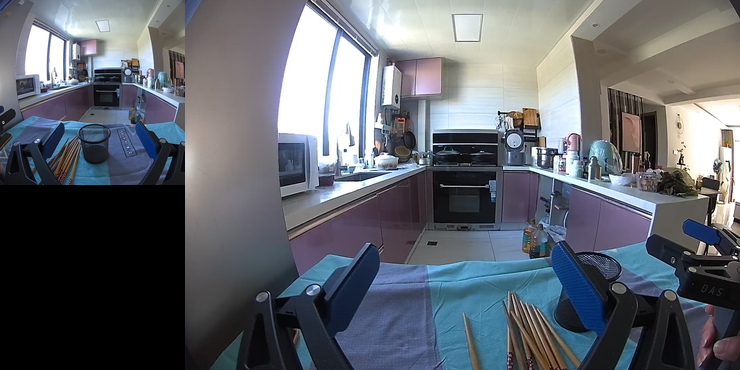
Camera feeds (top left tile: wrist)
Need depth of the oven near (105, 95) from the camera. 2.42 m
Estimate how far the oven near (105, 95) lies from point (53, 110) in the physical scene. 1.69 m
How far does point (97, 129) lie from the point of view of this shot? 0.24 m
Point (124, 110) and point (132, 75): distance? 1.14 m
Quick one: depth of point (101, 109)? 2.49 m
Is point (108, 57) nearer the camera than point (53, 110), or is it the reverse? point (53, 110)
